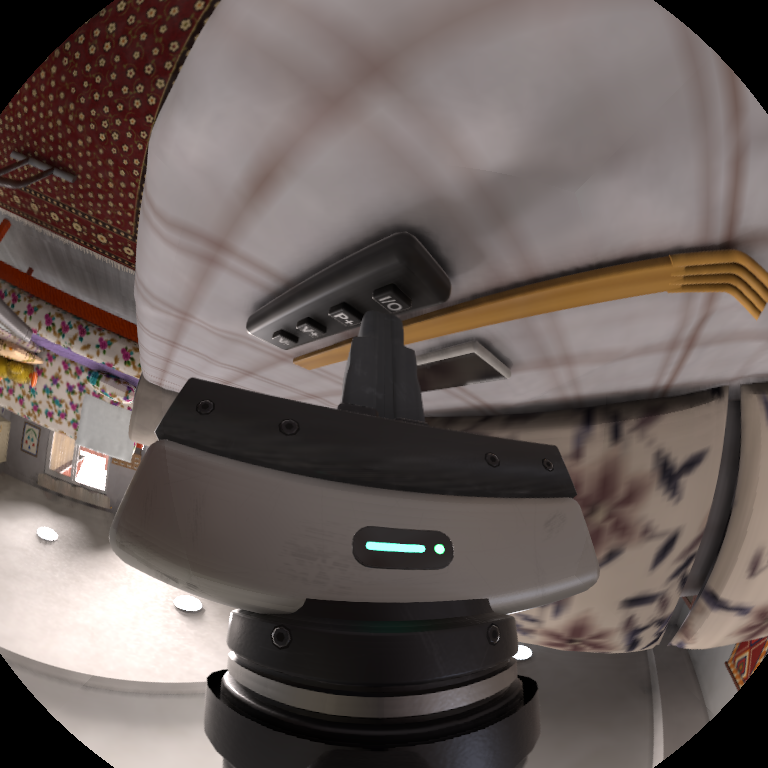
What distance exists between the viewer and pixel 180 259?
0.151m

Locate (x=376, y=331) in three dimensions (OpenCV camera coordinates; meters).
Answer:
(-0.003, -0.024, 0.126)

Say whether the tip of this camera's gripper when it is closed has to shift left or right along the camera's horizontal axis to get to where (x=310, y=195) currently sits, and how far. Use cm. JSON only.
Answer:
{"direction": "left", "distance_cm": 3.2}

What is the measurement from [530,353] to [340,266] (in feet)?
0.594

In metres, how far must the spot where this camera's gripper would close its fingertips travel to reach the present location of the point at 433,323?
0.058

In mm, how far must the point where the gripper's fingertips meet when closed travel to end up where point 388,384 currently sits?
58

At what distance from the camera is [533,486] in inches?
2.50

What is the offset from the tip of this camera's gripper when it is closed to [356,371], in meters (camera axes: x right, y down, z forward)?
(-0.007, 0.025, -0.050)

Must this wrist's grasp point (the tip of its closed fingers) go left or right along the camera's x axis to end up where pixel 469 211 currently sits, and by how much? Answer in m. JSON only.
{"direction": "right", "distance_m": 0.040}

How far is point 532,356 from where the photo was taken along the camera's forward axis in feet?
0.767

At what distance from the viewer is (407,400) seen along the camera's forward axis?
95 millimetres

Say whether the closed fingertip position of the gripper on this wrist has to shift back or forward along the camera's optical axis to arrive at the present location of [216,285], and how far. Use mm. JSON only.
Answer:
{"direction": "forward", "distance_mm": 37}

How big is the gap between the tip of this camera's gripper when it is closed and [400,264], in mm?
39

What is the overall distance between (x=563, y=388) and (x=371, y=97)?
13.20 inches

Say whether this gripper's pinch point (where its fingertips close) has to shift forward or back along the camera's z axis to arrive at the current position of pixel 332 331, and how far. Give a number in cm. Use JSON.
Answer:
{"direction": "forward", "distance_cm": 4.8}

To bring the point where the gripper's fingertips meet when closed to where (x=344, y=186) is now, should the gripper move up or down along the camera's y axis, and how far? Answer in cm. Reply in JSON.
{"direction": "up", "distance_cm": 5.9}

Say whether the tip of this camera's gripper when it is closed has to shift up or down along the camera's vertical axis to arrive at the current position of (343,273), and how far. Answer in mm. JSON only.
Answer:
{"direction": "up", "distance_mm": 28}

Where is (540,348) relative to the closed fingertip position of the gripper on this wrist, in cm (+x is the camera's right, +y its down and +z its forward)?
(13.7, -0.1, 6.7)

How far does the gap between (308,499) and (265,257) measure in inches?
6.33

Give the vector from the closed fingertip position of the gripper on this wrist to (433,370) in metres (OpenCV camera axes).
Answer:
(0.050, 0.017, 0.119)
